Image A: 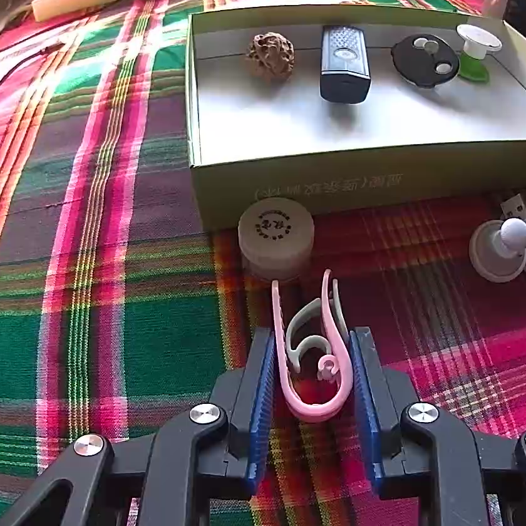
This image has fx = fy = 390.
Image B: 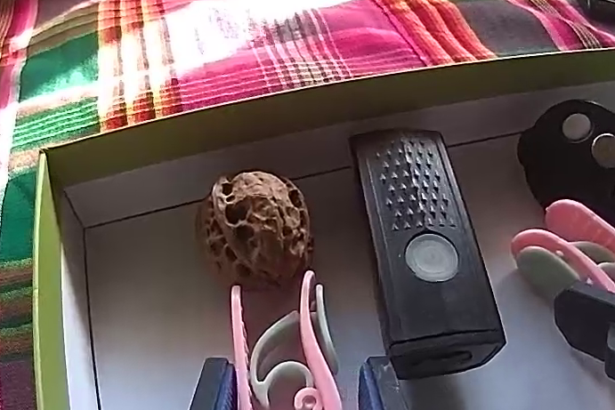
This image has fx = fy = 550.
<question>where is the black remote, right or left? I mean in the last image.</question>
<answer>right</answer>
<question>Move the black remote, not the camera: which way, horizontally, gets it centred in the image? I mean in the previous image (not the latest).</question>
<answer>left</answer>
